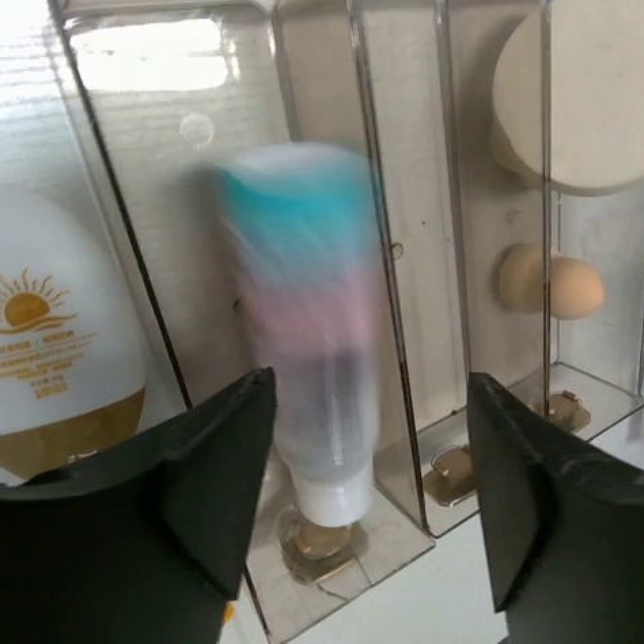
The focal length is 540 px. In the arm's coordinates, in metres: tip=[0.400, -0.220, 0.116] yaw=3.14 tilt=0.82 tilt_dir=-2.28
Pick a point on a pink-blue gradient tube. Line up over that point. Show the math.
Pink-blue gradient tube: pixel (303, 306)
Going straight down, the gripper lands at: (291, 336)
Gap right in the picture ≈ 0.004 m
Gap up in the picture ≈ 0.010 m
Picture right, in the arm's axes = (cos(yaw), sin(yaw)) = (cos(3.14), sin(3.14)) = (-1.000, 0.002)
Picture up, in the arm's axes = (-sin(yaw), cos(yaw)) = (-0.002, -1.000)
Move = gap right * picture right + gap up * picture up = 0.004 * (-1.000, 0.002) + 0.010 * (-0.002, -1.000) = (-0.004, -0.010) m
Goal = tip + move = (0.400, -0.220) + (-0.004, -0.010) = (0.396, -0.230) m
Length of the move = sqrt((-0.004)^2 + (-0.010)^2) = 0.011 m
Lined up to begin with (within 0.02 m)? 0.011 < 0.02, so yes
